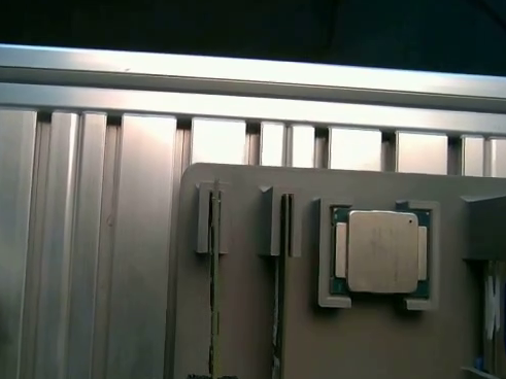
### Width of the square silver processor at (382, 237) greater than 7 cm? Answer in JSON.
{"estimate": false}

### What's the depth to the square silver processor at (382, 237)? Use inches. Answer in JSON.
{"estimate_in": 8.3}

